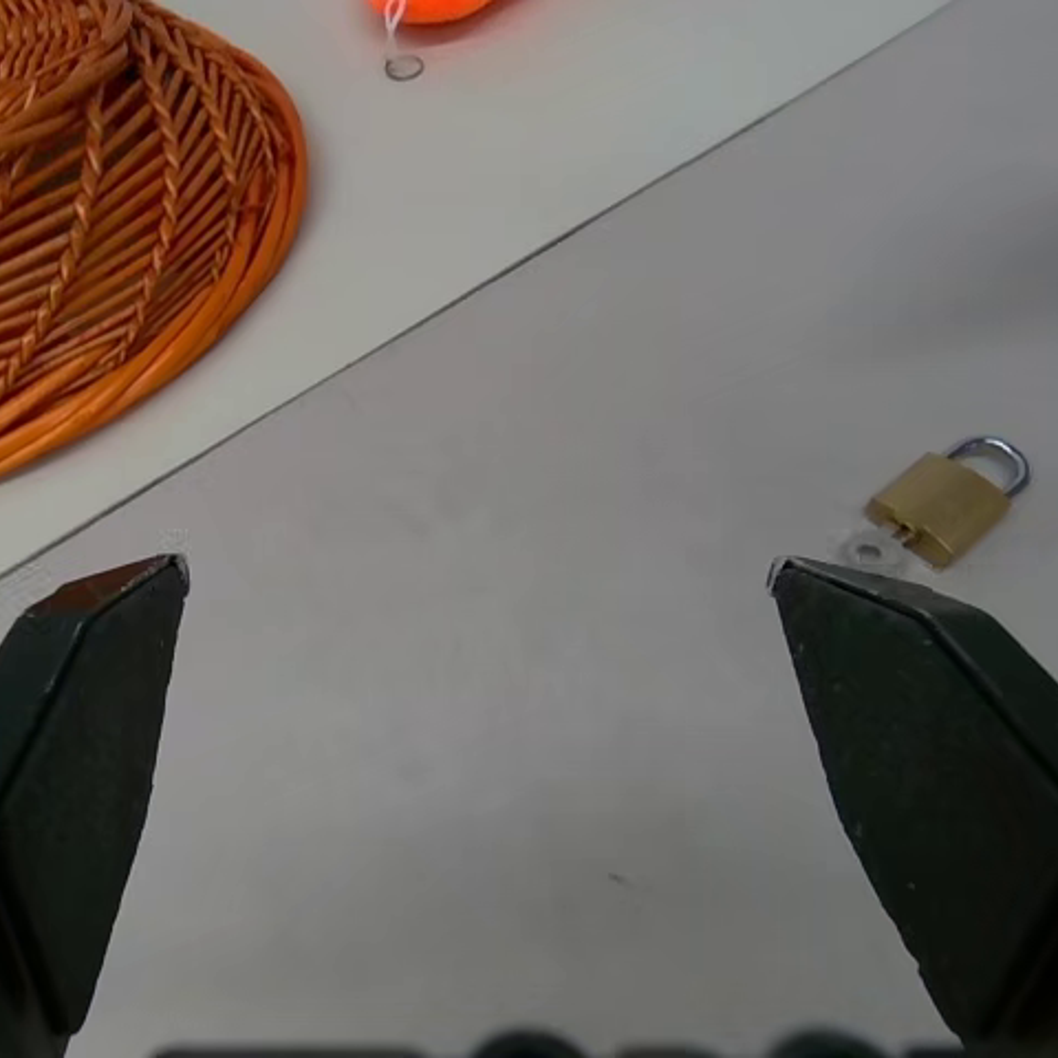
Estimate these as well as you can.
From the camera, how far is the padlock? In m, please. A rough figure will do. approximately 0.22 meters
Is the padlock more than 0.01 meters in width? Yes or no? yes
